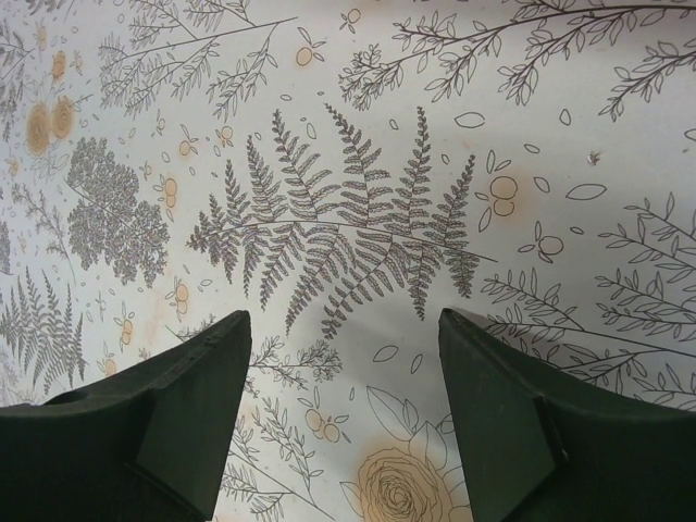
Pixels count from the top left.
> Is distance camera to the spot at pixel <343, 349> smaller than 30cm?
Yes
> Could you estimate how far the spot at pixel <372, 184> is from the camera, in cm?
16.9cm
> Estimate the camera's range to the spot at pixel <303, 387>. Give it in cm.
19.1cm
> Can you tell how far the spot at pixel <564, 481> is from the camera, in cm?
6.4cm
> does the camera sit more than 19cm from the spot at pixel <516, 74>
No
